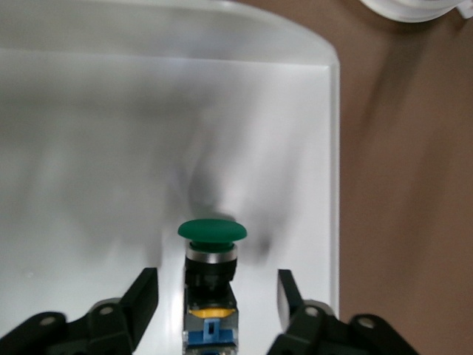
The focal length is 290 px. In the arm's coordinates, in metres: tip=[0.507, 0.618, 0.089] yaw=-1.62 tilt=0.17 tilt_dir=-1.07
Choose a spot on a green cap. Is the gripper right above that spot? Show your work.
Green cap: pixel (211, 236)
Going straight down, the gripper lands at: (219, 282)
Error right in the image ≈ -0.005 m
Error up in the image ≈ 0.029 m
Image right, in the arm's axes = (cos(yaw), sin(yaw)) = (cos(-1.62), sin(-1.62)) = (-0.049, -0.999)
Image up, in the arm's axes = (-sin(yaw), cos(yaw)) = (0.999, -0.049)
Move = error right * image right + error up * image up = -0.005 * (-0.049, -0.999) + 0.029 * (0.999, -0.049) = (0.029, 0.004) m
New position = tip + move = (0.507, 0.618) + (0.029, 0.004) = (0.536, 0.622) m
Distance to move = sqrt(0.029^2 + 0.004^2) = 0.029 m
Lined up (within 0.02 m)? 0.029 >= 0.02, so no
